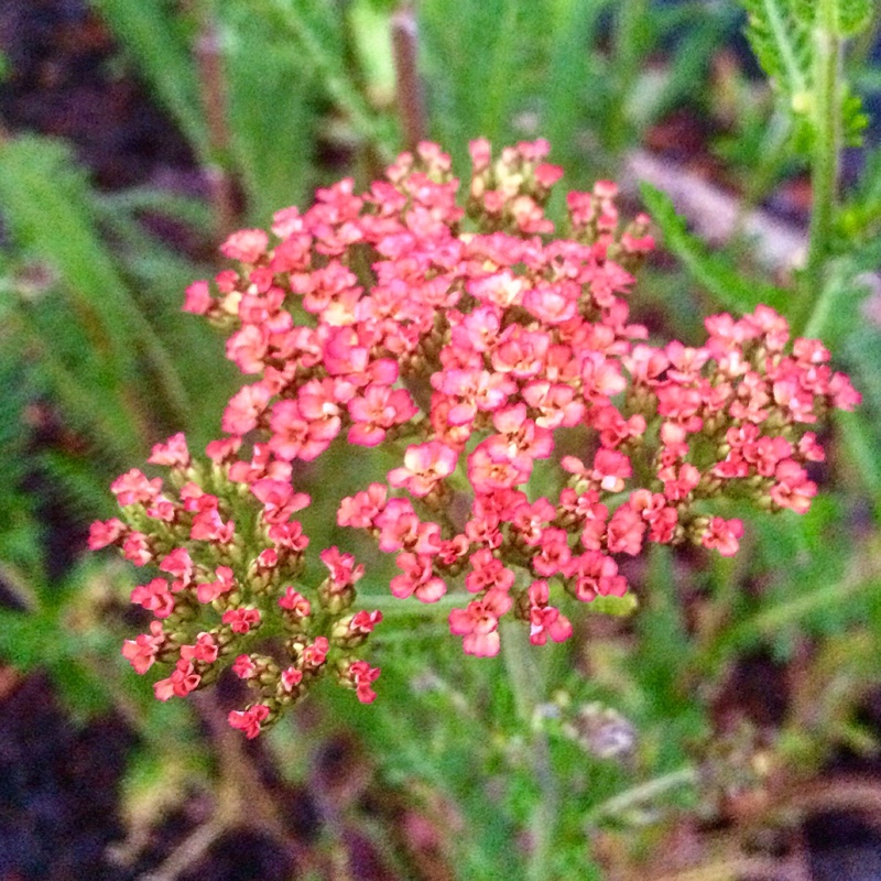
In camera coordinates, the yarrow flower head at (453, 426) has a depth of 16.0 centimeters.
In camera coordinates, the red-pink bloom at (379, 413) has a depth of 16.1 centimeters.
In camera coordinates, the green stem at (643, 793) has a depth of 21.0 centimeters.
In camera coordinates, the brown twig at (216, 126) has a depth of 26.6 centimeters.
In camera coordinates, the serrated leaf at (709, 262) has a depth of 18.8 centimeters.
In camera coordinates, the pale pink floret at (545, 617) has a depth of 15.6 centimeters.
